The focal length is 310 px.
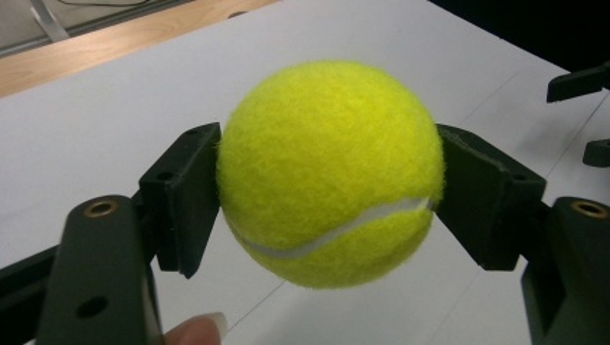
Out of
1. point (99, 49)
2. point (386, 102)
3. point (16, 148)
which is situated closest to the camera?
point (386, 102)

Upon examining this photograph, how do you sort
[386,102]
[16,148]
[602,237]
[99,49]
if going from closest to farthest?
[602,237], [386,102], [16,148], [99,49]

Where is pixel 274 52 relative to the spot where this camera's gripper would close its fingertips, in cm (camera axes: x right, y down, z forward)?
(-4.1, -13.8, 26.3)

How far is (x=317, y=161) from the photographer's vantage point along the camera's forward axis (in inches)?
2.97

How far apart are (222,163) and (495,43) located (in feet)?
1.603

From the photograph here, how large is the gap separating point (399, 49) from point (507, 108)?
0.484 feet

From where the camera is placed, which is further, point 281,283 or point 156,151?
point 156,151

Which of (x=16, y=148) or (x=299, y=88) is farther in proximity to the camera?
(x=16, y=148)

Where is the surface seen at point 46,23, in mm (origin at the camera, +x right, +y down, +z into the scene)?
(-1178, -681, 1415)

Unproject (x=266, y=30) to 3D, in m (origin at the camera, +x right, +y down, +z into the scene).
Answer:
(-0.049, -0.181, 0.397)

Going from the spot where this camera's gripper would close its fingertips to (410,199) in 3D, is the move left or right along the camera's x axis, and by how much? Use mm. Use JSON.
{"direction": "right", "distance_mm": 22}

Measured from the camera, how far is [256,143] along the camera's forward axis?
0.082 meters

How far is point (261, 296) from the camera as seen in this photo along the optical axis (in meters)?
0.206

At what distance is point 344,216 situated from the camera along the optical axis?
76 millimetres

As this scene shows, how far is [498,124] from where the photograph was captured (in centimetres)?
33.7

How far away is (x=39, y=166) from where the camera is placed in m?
0.250

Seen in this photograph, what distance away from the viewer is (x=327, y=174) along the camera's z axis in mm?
75

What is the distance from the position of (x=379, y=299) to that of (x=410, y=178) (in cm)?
16.1

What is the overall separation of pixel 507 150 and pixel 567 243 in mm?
297

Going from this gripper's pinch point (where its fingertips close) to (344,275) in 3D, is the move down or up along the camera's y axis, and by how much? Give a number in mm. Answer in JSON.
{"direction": "down", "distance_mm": 32}

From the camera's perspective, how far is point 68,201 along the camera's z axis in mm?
233

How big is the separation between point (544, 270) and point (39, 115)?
37.1 cm

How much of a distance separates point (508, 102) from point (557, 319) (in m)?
0.371

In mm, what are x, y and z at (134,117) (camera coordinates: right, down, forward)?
(-159, -52, 290)

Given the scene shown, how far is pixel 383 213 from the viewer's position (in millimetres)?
78

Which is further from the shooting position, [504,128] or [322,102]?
[504,128]

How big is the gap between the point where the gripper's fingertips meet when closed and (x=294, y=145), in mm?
32
